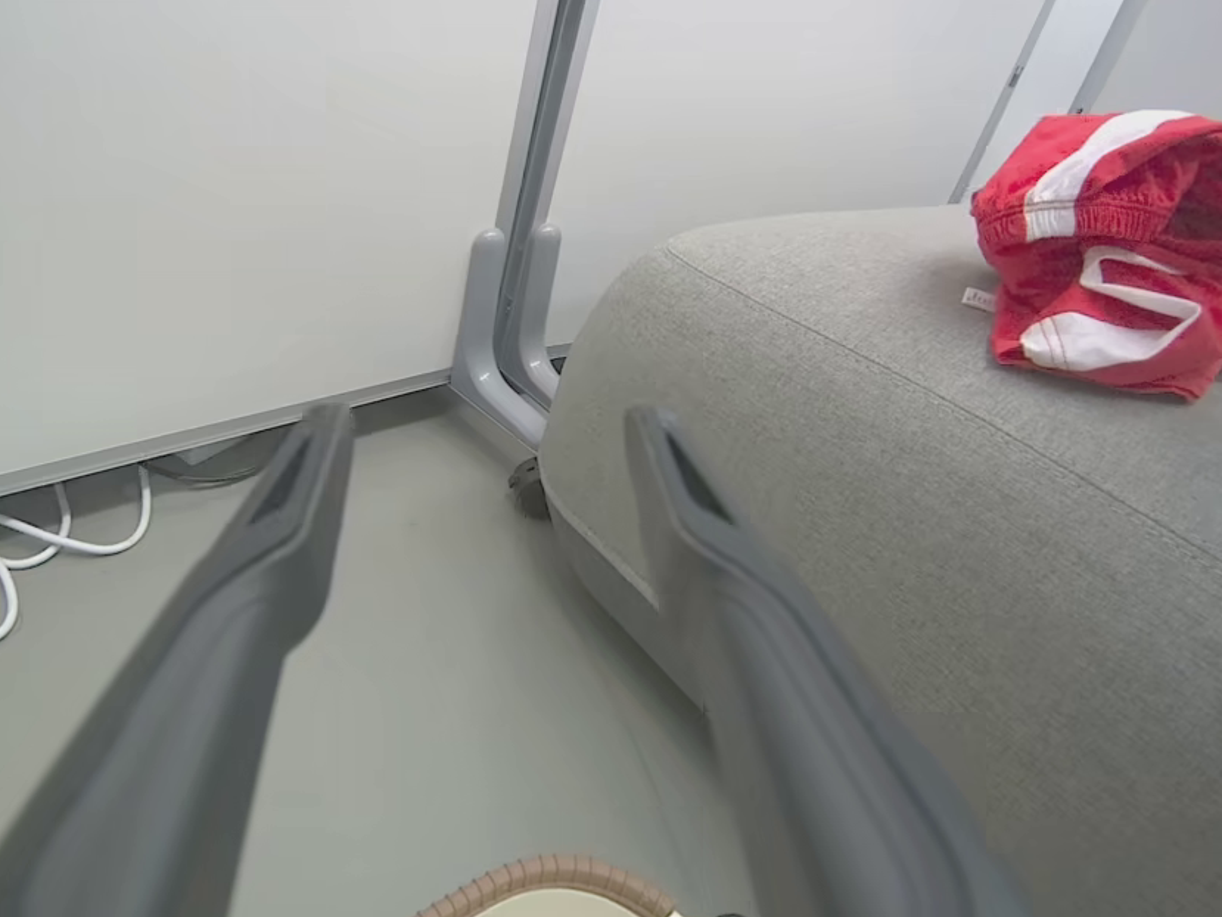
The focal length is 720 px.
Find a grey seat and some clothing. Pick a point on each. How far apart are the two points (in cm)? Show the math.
Grey seat: at (1134, 580), depth ≈ 29.2 cm
Clothing: at (1146, 251), depth ≈ 36.3 cm
Gap in the image plane ≈ 16.5 cm
Depth gap = 36.3 - 29.2 = 7.1 cm
Straight-line distance = √(gap in the image plane² + depth gap²) = √(16.5² + 7.1²) = 18.0 cm
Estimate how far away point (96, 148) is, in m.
0.477
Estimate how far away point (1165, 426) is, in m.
0.328
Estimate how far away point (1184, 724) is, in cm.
27.3
